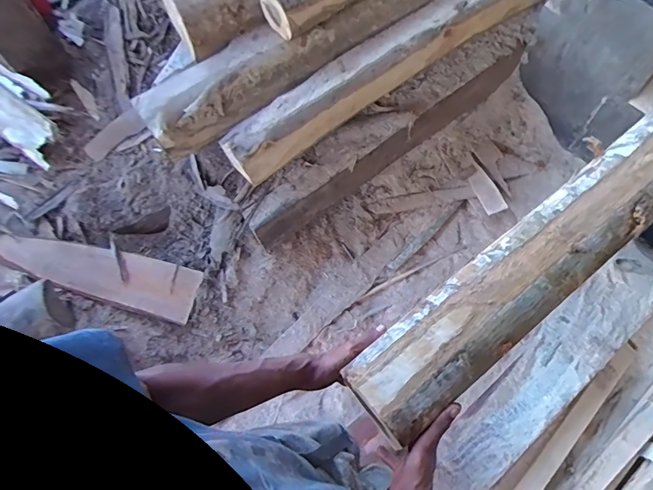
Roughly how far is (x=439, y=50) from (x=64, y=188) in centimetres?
131.8

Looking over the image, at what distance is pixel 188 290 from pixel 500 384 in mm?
1093

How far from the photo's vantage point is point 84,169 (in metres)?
1.52

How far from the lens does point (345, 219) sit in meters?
1.68

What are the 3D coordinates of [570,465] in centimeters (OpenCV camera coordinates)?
(81.9, 73.8, 138.9)

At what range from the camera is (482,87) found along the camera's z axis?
164.3 cm

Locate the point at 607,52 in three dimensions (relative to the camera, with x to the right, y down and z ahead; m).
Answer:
(0.926, -0.634, 1.358)

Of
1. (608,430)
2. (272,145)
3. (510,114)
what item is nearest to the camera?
(272,145)

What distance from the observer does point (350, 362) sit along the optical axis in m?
0.58

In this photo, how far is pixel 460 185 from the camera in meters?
1.70

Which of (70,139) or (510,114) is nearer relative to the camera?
(70,139)

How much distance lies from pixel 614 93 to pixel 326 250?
1.15 metres

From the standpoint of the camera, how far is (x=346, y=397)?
4.806 ft

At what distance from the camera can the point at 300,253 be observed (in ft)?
5.25

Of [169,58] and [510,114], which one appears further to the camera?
[510,114]

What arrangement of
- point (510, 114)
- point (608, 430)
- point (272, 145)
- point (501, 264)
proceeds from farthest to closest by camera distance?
point (510, 114), point (608, 430), point (272, 145), point (501, 264)

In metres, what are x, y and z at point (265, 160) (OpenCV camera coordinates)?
(-0.181, -0.255, 1.298)

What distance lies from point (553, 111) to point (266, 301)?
4.504 feet

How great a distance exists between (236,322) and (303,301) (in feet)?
0.80

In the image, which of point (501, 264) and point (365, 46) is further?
point (365, 46)

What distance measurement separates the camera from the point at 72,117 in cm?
151.9

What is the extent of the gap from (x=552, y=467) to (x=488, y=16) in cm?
150.7

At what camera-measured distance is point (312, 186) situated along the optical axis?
1461 mm
